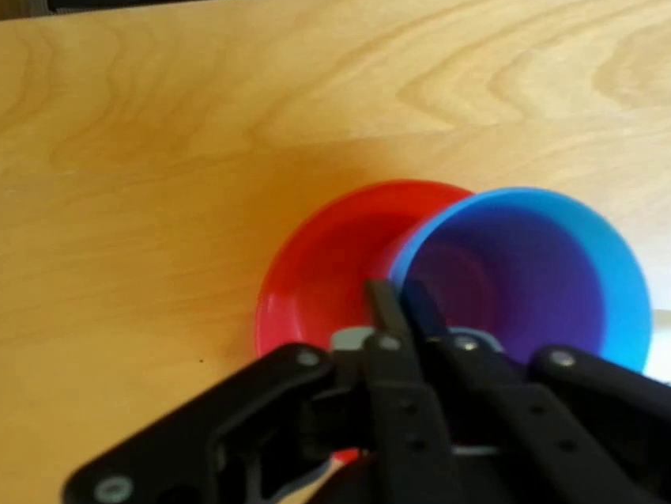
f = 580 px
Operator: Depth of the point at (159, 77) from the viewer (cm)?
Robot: Roughly 25.1 cm.
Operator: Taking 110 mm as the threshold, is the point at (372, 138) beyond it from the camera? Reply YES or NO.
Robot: YES.
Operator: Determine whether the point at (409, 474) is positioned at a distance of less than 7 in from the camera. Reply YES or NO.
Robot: YES.
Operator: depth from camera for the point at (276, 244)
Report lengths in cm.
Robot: Approximately 26.8 cm.
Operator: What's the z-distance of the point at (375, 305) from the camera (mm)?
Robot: 152 mm or so.
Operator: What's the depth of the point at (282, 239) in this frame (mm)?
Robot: About 267 mm from the camera.
